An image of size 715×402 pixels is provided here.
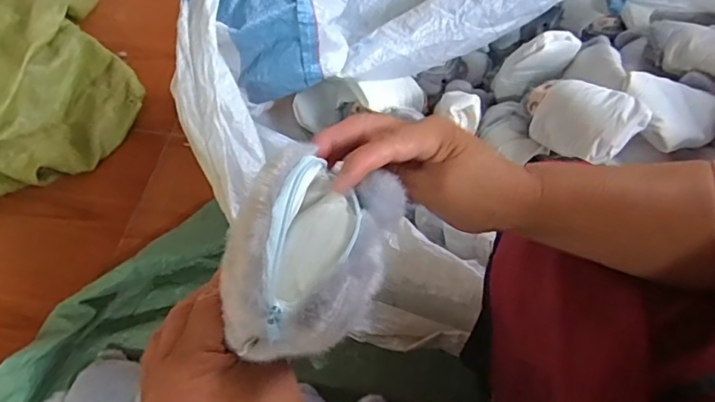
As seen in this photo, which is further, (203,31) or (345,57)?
(345,57)

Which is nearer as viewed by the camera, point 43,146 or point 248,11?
point 248,11

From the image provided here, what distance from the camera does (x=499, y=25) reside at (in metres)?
0.797

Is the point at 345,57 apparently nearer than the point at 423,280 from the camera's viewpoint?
No

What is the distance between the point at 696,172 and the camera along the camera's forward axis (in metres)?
0.360

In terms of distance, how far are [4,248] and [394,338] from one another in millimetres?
702

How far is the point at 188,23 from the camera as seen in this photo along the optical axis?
653mm

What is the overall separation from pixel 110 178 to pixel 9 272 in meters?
0.226

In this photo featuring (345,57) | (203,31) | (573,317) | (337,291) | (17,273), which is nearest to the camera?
(337,291)

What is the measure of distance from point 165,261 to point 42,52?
1.746 feet

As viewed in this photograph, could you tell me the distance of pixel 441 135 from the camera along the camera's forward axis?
0.324 m

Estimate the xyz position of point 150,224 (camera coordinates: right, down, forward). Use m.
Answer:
(-0.367, 0.042, 0.913)

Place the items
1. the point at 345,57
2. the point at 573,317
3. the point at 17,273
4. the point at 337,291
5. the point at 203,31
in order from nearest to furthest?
the point at 337,291, the point at 573,317, the point at 203,31, the point at 345,57, the point at 17,273

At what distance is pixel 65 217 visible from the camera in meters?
0.924

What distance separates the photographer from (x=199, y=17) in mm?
648

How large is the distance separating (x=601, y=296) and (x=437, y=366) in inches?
15.51

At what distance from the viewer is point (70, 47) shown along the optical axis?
1033 mm

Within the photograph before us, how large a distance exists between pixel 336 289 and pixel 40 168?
826mm

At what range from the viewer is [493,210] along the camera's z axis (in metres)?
0.333

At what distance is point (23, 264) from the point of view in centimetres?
87.9

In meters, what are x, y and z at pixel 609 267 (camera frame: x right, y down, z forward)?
(0.183, 0.049, 0.374)

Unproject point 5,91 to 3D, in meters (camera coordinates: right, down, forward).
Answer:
(-0.639, -0.198, 0.934)

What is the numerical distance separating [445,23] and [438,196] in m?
0.522
